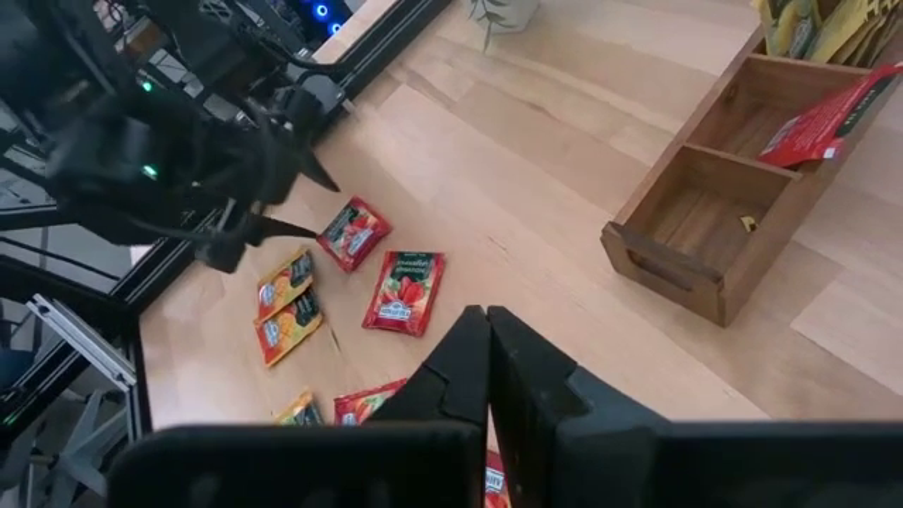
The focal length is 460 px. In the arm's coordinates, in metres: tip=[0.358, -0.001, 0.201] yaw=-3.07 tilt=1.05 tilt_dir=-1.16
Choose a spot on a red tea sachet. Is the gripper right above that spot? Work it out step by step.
Red tea sachet: at (359, 404)
Where the gripper would land: (656, 464)
Offset right in the image ≈ -0.214 m
Offset up in the image ≈ 0.062 m
Image right, in the arm's axes = (cos(yaw), sin(yaw)) = (cos(-3.07), sin(-3.07)) = (-0.997, -0.072)
Image up, in the arm's axes = (-sin(yaw), cos(yaw)) = (0.072, -0.997)
Move = offset right × image right + offset up × image up = -0.214 × (-0.997, -0.072) + 0.062 × (0.072, -0.997) = (0.218, -0.046) m
Goal = tip + move = (0.358, -0.001) + (0.218, -0.046) = (0.576, -0.047) m
Length of the move = √(0.218² + (-0.046)²) = 0.223 m
Lined up (within 0.02 m)? 0.223 ≥ 0.02, so no
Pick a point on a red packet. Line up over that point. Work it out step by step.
Red packet: at (400, 308)
Where the gripper would land: (656, 464)
Offset right in the image ≈ -0.176 m
Offset up in the image ≈ 0.138 m
Image right, in the arm's axes = (cos(yaw), sin(yaw)) = (cos(-3.07), sin(-3.07)) = (-0.997, -0.072)
Image up, in the arm's axes = (-sin(yaw), cos(yaw)) = (0.072, -0.997)
Move = offset right × image right + offset up × image up = -0.176 × (-0.997, -0.072) + 0.138 × (0.072, -0.997) = (0.185, -0.125) m
Goal = tip + move = (0.358, -0.001) + (0.185, -0.125) = (0.543, -0.126) m
Length of the move = √(0.185² + (-0.125)²) = 0.223 m
Lined up before moving (within 0.02 m)? 0.223 ≥ 0.02, so no
